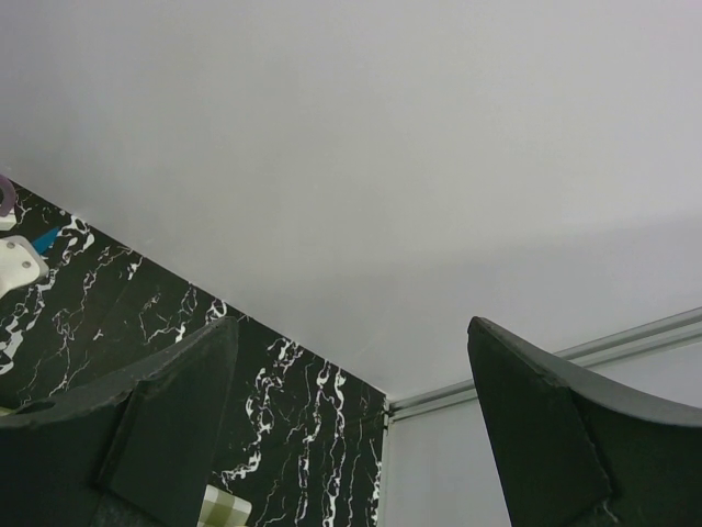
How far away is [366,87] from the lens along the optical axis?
1.267ft

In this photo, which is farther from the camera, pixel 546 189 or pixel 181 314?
pixel 181 314

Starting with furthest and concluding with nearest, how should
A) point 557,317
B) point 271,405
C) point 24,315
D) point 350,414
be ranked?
point 350,414, point 271,405, point 557,317, point 24,315

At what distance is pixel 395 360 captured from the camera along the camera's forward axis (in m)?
0.747

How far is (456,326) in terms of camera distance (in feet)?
2.134

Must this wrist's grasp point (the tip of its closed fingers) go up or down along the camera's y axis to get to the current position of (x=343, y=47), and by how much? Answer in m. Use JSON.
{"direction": "up", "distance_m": 0.206}

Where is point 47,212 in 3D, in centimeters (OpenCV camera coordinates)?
(-39.3, -7.1, 54.3)

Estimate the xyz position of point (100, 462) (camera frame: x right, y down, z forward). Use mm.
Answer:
(-42, 32, 69)

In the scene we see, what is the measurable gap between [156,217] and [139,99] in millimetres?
168

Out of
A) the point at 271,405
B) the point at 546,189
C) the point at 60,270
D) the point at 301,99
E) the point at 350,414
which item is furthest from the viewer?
the point at 350,414

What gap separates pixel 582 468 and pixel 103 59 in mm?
483

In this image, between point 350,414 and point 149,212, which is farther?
point 350,414

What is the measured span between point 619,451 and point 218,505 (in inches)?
22.14

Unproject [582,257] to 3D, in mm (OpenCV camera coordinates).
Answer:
(273, -13, 513)

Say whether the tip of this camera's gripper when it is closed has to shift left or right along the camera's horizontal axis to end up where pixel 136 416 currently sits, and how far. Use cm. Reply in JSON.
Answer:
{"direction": "left", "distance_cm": 4.0}

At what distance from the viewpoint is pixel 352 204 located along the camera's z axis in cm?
49.3

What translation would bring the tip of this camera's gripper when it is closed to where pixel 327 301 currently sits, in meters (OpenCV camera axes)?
(-0.040, 0.030, 0.492)

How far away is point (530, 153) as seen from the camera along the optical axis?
416mm

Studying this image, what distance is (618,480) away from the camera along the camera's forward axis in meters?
0.064

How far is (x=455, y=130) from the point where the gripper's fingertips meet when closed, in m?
0.315

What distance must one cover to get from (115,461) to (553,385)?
83mm

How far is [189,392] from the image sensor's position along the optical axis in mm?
105

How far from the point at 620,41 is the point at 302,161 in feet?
0.983

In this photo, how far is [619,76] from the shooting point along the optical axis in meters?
0.354

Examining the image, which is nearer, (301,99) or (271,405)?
(301,99)

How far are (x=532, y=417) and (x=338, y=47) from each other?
1.153 feet

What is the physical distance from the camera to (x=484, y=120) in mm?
397
